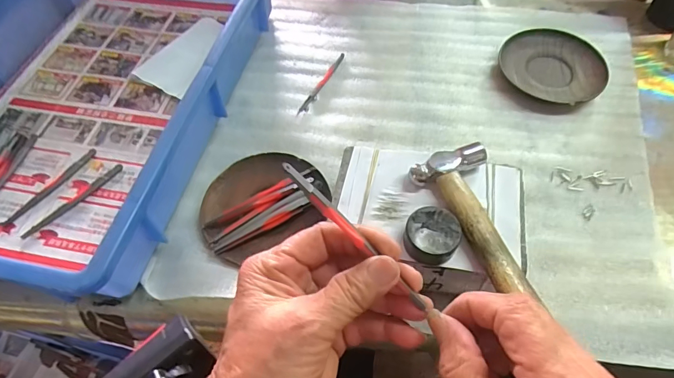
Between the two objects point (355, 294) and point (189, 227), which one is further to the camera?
point (189, 227)

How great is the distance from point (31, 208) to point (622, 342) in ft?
1.699

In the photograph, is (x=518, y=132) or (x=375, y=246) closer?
(x=375, y=246)

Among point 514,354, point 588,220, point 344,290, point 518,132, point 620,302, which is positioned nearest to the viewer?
point 514,354

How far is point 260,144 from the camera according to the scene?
42.0 centimetres

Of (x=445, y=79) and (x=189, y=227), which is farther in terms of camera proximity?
(x=445, y=79)

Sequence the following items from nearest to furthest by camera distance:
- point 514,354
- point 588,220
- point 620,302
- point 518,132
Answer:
point 514,354 → point 620,302 → point 588,220 → point 518,132

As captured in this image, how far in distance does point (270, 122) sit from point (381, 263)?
10.73 inches

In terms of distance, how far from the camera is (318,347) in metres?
0.184

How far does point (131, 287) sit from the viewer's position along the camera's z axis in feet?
1.084

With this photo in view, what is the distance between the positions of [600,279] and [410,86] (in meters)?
0.264

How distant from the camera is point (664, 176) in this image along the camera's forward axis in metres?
0.399

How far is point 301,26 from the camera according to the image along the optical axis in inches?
20.72

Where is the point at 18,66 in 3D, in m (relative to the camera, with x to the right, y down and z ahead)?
(-0.369, -0.141, 0.472)

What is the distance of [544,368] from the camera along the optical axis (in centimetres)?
16.2

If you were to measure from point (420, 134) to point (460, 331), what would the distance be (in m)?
0.264

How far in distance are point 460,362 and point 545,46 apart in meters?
0.428

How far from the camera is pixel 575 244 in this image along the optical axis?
35.6cm

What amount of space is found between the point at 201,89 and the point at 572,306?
361mm

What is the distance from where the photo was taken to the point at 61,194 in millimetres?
390

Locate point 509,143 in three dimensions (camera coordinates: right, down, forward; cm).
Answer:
(17.6, -4.6, 41.6)

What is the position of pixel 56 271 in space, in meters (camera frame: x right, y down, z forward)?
(-0.183, 0.054, 0.266)

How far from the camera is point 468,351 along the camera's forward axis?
0.616 feet
